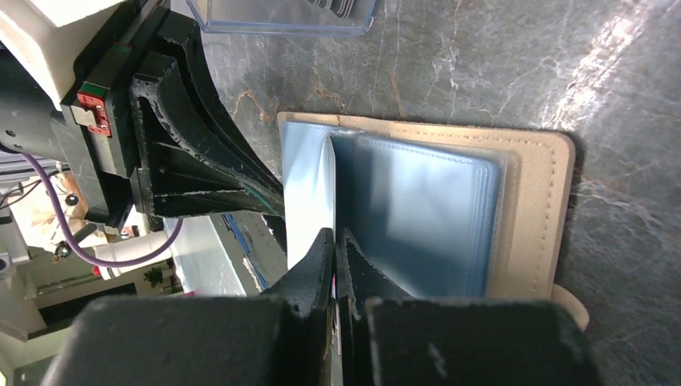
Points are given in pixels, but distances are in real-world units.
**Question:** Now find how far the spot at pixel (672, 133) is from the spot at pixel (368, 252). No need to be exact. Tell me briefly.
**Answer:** ~11 centimetres

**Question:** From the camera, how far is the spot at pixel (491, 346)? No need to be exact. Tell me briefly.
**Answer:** It's roughly 3 centimetres from the lens.

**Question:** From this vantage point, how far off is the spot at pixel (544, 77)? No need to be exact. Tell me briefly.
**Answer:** I'd estimate 9 centimetres.

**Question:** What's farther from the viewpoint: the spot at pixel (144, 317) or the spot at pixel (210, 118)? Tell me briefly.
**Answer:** Looks like the spot at pixel (210, 118).

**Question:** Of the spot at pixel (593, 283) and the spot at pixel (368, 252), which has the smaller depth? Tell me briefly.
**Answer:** The nearer one is the spot at pixel (593, 283).

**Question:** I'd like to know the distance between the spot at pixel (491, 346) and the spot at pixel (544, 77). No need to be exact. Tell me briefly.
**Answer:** Looks like 8 centimetres.

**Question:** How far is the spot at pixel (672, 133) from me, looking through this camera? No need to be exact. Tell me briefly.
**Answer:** It's 7 centimetres away.

